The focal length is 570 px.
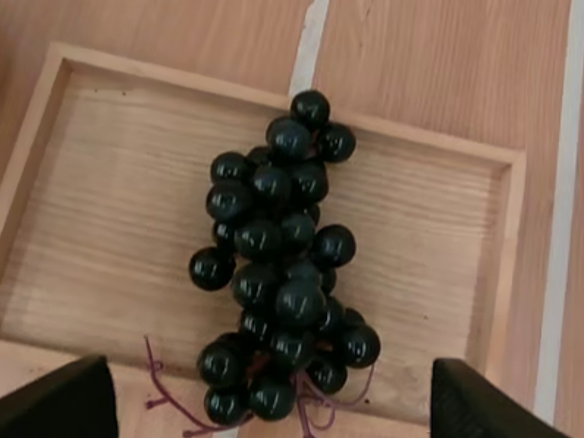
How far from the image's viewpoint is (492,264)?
0.30m

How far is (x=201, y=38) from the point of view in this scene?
33.7cm

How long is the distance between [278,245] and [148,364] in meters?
0.09

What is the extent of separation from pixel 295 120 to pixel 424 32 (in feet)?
0.39

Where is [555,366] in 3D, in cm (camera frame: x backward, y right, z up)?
(-30.1, 14.5, -8.2)

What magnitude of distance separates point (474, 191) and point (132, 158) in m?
0.19

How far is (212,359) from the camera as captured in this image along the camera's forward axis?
24.1 cm

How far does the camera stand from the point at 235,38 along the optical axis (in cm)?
33.8

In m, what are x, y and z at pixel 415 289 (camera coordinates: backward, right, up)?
(-0.300, 0.067, -0.038)

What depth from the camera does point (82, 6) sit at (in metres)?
0.34

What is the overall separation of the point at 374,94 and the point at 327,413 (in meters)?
0.18

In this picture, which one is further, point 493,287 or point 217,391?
point 493,287

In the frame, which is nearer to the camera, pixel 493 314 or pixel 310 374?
pixel 310 374

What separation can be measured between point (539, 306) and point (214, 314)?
0.18 meters

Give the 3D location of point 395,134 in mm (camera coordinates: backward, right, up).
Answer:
(-303, 56, 46)

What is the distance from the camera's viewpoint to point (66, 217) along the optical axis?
30.2 centimetres

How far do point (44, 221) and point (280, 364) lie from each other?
147mm

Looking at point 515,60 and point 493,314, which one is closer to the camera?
point 493,314

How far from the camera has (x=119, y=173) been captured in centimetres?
30.9

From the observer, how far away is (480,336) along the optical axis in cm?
29.2

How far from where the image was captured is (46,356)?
0.27 m

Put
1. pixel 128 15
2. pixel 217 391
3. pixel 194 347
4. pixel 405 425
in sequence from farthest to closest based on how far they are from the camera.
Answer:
1. pixel 128 15
2. pixel 194 347
3. pixel 405 425
4. pixel 217 391

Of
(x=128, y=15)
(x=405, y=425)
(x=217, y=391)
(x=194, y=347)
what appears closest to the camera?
(x=217, y=391)
